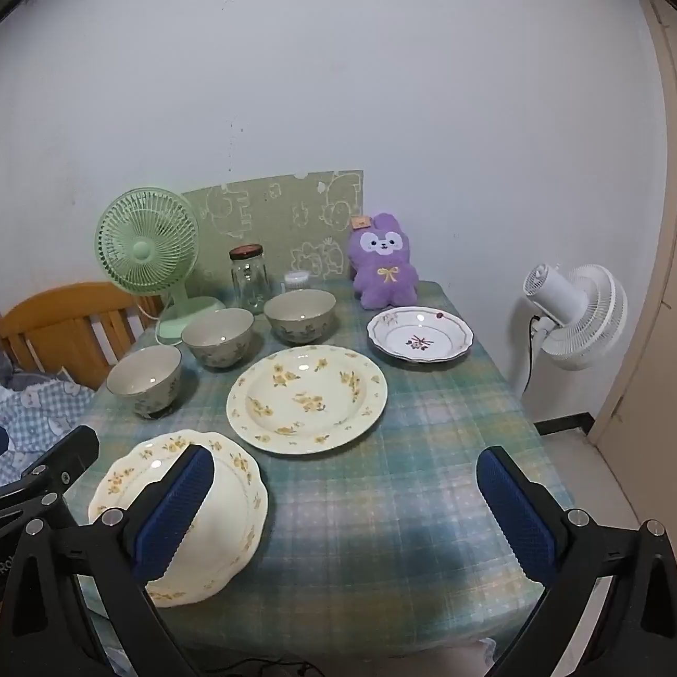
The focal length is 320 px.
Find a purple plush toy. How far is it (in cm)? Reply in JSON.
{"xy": [379, 250], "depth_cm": 63.0}
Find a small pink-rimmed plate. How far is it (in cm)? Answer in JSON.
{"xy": [412, 332], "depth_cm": 55.8}
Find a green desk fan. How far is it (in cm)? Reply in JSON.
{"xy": [148, 231], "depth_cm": 44.9}
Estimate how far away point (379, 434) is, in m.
0.379
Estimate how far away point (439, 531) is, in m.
0.266
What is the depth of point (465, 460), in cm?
33.4
